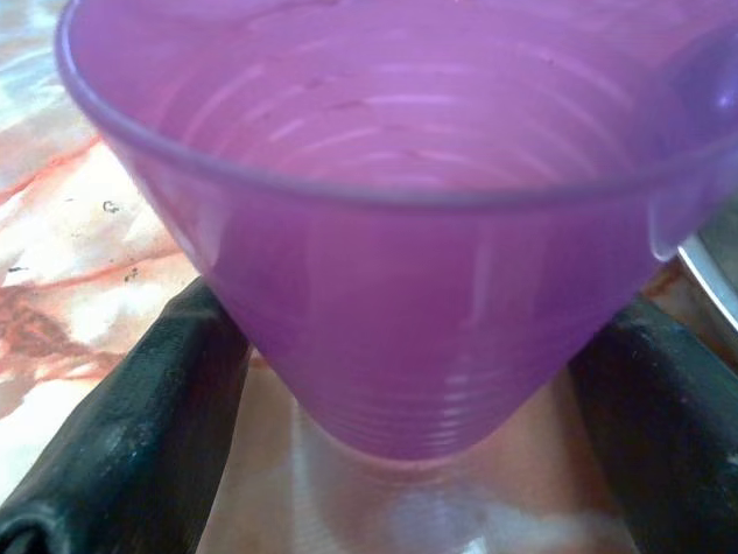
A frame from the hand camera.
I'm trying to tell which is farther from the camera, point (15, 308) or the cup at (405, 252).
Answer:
Comparing how far point (15, 308) and the cup at (405, 252) are from the camera, the farther is point (15, 308).
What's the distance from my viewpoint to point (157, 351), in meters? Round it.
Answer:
The distance from the camera to point (157, 351) is 0.07 m.
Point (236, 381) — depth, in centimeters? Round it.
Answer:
The camera sees point (236, 381) at a depth of 8 cm.
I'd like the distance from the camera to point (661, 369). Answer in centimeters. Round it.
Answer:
From the viewpoint of this photo, point (661, 369) is 6 cm away.
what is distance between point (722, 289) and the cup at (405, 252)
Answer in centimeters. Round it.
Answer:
As the crow flies, point (722, 289) to the cup at (405, 252) is 6 cm.
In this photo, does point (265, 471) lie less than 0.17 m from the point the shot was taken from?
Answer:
yes
